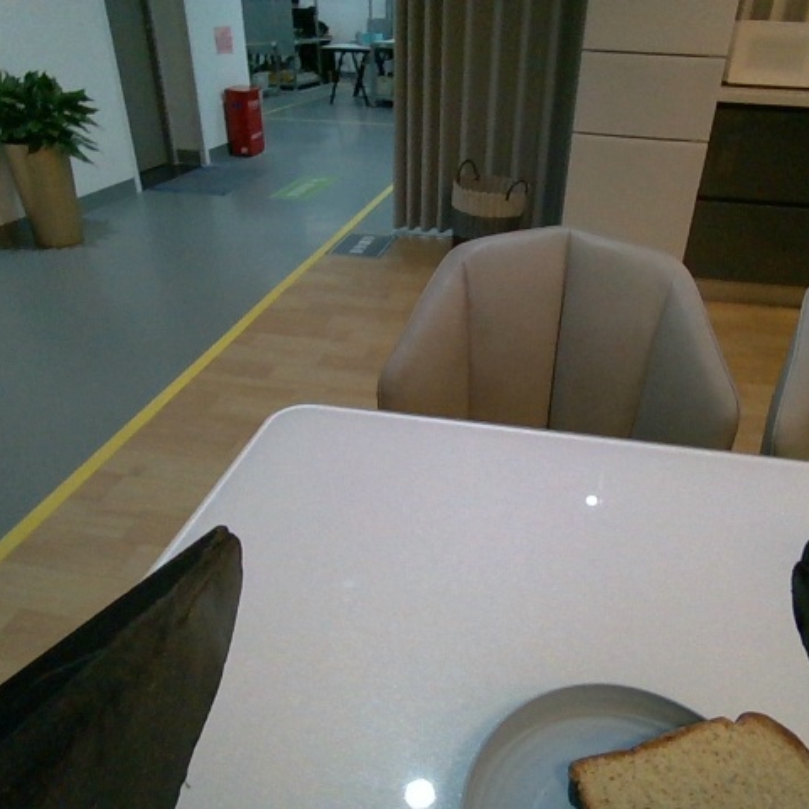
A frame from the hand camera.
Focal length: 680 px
If a plan requires the bread @ <747, 762> to be left of the gripper in the camera view, is that requirement met?

no

Which half of the picture (left or right) would you mask so that the bread @ <747, 762> stays visible?

left

